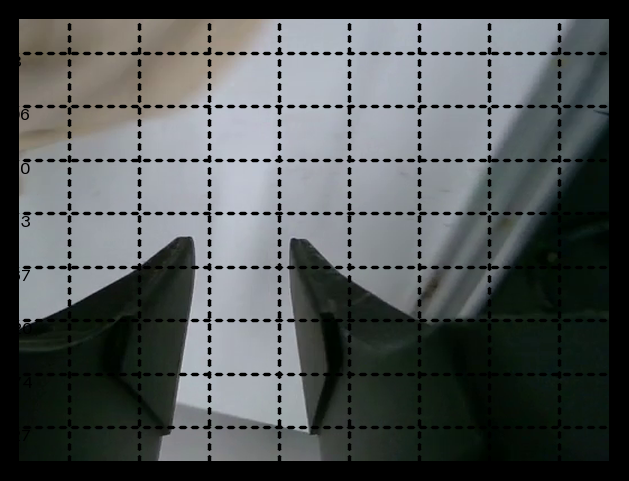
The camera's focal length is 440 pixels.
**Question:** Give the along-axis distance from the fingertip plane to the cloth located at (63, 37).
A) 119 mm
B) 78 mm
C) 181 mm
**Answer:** A

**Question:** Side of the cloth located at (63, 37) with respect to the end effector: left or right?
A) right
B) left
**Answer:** B

